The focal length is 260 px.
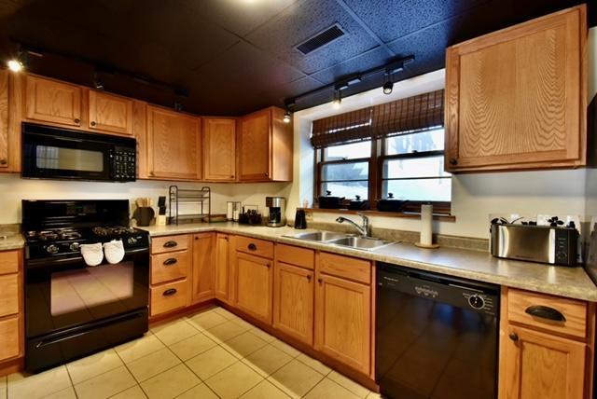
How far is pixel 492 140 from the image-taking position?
1513 millimetres

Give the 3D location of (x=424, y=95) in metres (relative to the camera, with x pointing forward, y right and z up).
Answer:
(2.17, 1.05, 0.86)

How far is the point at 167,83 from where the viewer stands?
2.30 m

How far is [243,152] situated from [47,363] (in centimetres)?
243

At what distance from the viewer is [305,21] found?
4.87 feet

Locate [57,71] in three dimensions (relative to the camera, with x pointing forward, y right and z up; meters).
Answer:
(2.06, -1.90, 1.01)

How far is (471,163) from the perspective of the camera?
5.17 ft

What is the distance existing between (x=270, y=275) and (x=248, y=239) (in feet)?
1.41

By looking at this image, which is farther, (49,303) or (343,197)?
(343,197)

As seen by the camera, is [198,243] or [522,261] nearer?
[522,261]

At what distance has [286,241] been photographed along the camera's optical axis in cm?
218

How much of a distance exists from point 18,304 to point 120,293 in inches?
23.3

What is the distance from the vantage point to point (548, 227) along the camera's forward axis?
1401 mm

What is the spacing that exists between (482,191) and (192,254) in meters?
2.59

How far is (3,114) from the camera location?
1.98 meters

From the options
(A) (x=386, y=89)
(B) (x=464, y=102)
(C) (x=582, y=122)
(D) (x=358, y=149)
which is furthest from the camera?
(D) (x=358, y=149)

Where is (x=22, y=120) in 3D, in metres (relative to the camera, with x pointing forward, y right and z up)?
(2.05, -2.16, 0.62)

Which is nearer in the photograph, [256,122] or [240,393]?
[240,393]

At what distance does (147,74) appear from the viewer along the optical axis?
83.6 inches

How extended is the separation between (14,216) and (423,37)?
11.3ft

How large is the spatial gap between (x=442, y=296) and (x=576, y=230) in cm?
76

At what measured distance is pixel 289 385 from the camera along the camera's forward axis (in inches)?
68.6

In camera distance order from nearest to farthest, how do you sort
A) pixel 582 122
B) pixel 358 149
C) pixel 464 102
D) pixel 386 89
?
pixel 582 122 → pixel 464 102 → pixel 386 89 → pixel 358 149
